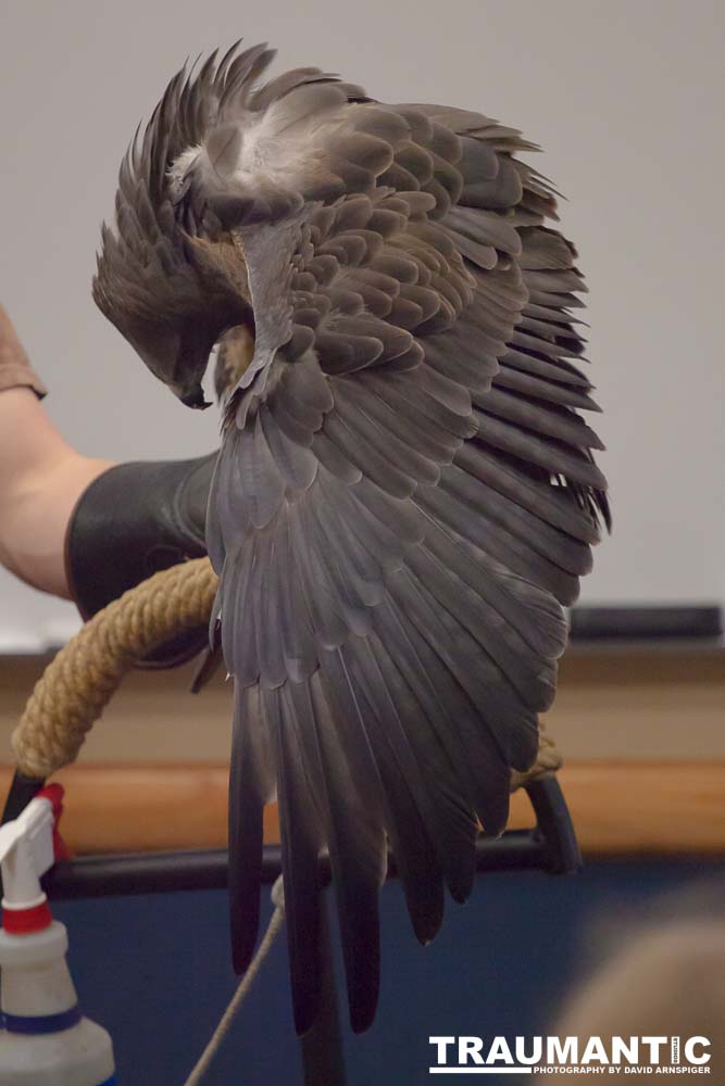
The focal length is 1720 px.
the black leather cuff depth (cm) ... 103.0
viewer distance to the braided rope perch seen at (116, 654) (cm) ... 92.8
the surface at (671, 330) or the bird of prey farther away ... surface at (671, 330)
